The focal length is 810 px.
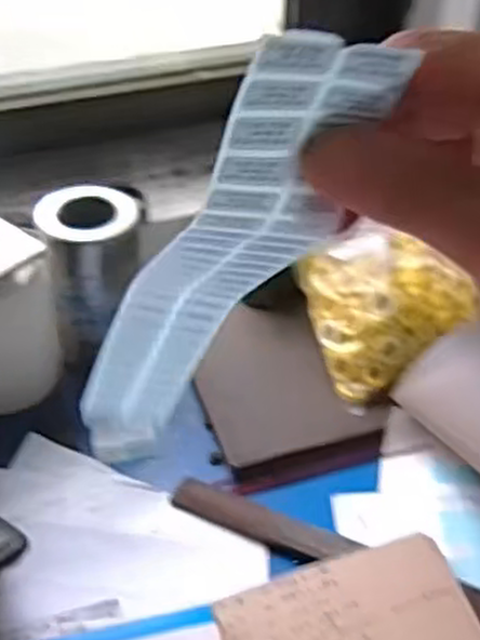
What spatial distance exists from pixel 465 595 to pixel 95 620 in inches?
8.86

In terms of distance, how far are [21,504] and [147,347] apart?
23.0 centimetres

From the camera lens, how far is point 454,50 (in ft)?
0.678

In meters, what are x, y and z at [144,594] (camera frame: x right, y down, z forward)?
(-0.059, 0.171, 0.500)

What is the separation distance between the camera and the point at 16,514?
54.6cm

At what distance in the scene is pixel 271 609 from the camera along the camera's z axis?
1.574ft

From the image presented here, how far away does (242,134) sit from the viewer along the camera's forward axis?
8.30 inches

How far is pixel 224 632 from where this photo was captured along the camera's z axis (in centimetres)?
47.3

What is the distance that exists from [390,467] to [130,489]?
7.25 inches

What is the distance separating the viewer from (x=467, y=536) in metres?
0.529

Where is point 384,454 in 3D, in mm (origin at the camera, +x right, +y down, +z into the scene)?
(105, 99, 581)

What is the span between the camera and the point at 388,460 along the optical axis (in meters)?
0.578

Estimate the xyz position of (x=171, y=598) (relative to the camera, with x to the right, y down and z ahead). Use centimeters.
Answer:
(-4.2, 17.3, 49.8)

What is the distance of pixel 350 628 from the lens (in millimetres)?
466

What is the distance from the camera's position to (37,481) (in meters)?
0.565

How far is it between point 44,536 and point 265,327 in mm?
248
